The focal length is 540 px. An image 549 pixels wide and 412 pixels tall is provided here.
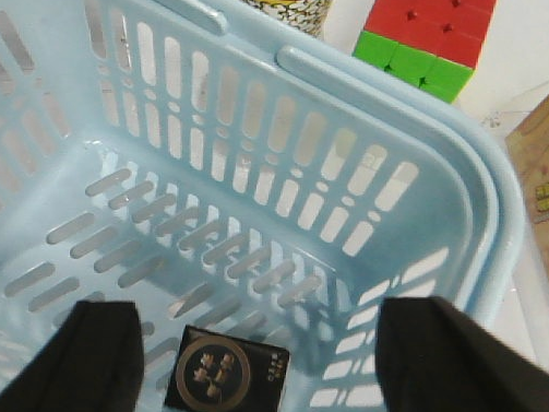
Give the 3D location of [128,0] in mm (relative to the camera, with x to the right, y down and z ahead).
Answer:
(-81, -114, 294)

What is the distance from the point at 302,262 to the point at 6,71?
0.246 meters

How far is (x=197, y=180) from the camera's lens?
425mm

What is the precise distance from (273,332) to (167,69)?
7.78 inches

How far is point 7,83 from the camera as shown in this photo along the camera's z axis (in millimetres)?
340

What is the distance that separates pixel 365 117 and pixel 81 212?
0.242 meters

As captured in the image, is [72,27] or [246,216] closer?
[72,27]

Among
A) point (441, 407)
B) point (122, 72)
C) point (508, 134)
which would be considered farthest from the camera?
point (508, 134)

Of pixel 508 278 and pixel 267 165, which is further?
pixel 267 165

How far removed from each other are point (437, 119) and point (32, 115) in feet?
0.876

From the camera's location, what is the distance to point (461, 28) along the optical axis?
416 millimetres

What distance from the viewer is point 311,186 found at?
35.4 cm

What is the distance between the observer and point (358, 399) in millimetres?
274

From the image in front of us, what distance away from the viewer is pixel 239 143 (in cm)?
35.5

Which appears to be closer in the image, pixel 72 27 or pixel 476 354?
pixel 476 354

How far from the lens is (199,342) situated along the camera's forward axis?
354 millimetres

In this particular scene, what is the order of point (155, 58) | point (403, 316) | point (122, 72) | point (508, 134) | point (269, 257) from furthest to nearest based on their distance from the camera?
point (508, 134) > point (269, 257) > point (122, 72) > point (155, 58) > point (403, 316)

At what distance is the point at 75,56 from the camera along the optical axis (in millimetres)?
353

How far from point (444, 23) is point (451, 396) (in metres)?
0.385

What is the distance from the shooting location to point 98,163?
429 mm

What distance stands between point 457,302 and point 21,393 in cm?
18.9

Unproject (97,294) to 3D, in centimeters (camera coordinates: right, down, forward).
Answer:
(-12.9, 6.4, 38.8)

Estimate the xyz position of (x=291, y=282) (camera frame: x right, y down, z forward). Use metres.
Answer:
(0.013, 0.058, 0.409)
